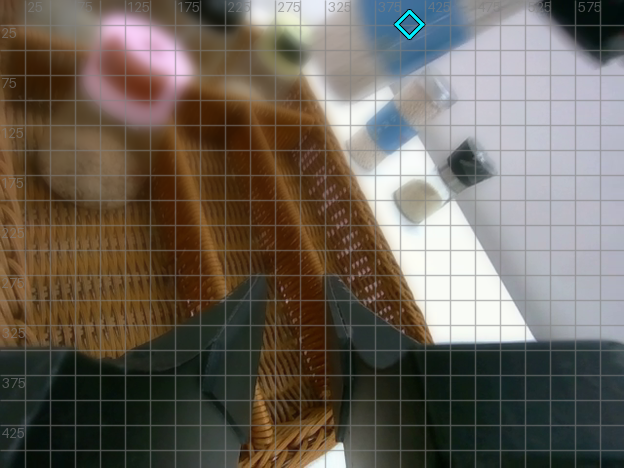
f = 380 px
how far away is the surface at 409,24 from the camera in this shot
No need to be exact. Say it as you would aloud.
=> Eight inches.
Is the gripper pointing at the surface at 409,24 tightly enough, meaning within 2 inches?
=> No.
